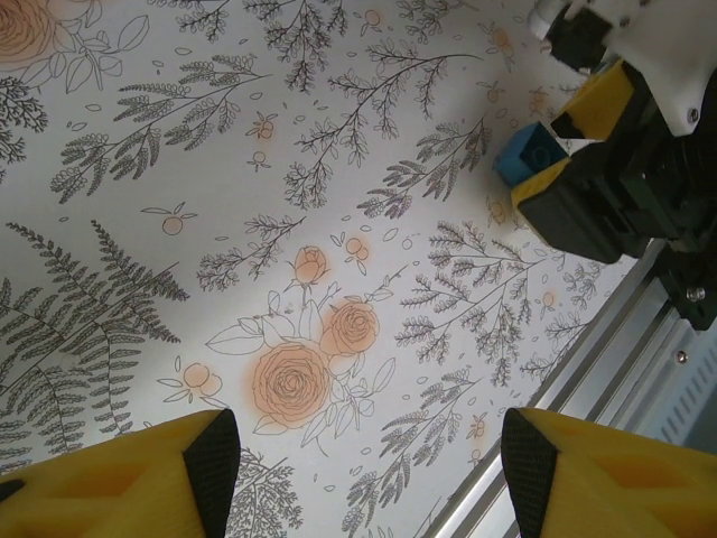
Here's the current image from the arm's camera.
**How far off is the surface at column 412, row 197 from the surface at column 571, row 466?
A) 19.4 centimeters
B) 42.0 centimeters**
A

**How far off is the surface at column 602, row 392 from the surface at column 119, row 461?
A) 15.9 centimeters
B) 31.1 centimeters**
B

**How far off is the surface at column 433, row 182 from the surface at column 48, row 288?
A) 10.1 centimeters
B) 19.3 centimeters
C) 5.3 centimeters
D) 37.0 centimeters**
B

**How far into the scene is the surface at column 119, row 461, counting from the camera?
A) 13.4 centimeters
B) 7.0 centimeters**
B

